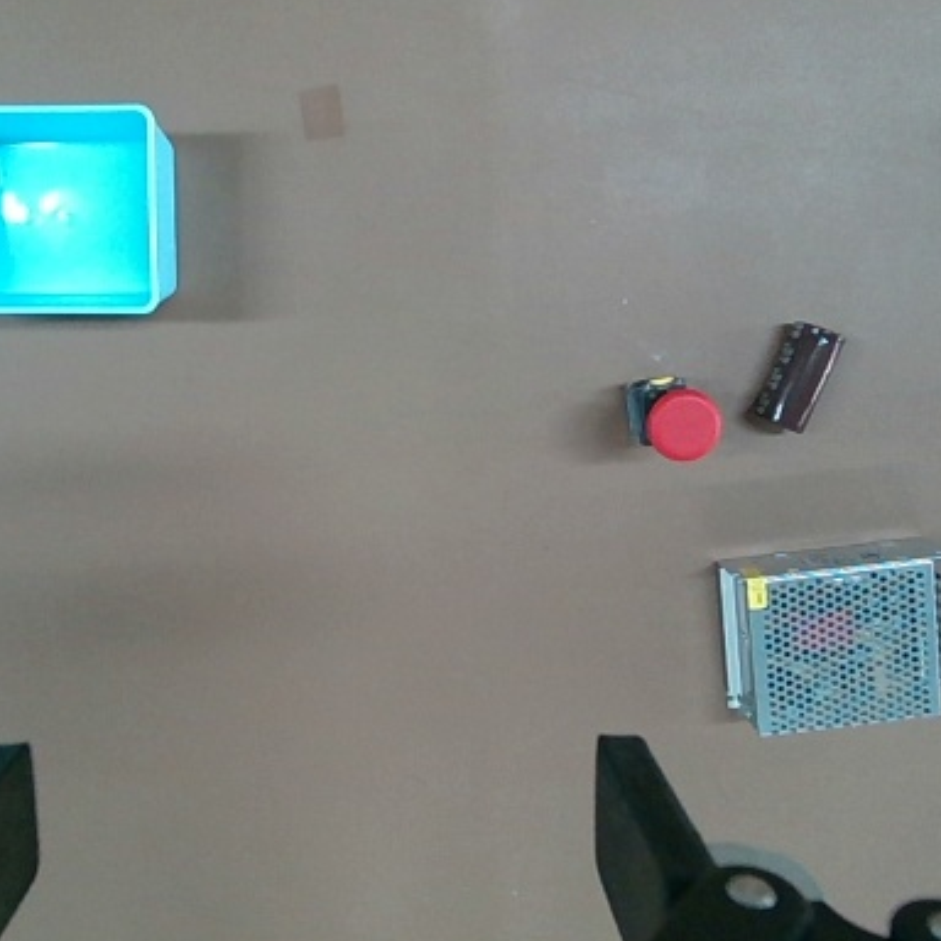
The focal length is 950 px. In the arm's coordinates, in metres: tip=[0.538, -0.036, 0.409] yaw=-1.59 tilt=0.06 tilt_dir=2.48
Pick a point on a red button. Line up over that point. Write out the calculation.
Red button: at (684, 417)
Spot straight below the gripper: (390, 409)
Error right in the image ≈ 0.157 m
Error up in the image ≈ 0.004 m
Image right, in the arm's axes = (cos(yaw), sin(yaw)) = (cos(-1.59), sin(-1.59)) = (-0.019, -1.000)
Image up, in the arm's axes = (-sin(yaw), cos(yaw)) = (1.000, -0.019)
Move = error right * image right + error up * image up = 0.157 * (-0.019, -1.000) + 0.004 * (1.000, -0.019) = (0.001, -0.157) m
Goal = tip + move = (0.538, -0.036) + (0.001, -0.157) = (0.539, -0.193) m
Length of the move = sqrt(0.001^2 + (-0.157)^2) = 0.157 m
Lined up already (within 0.02 m)? 0.157 >= 0.02, so no
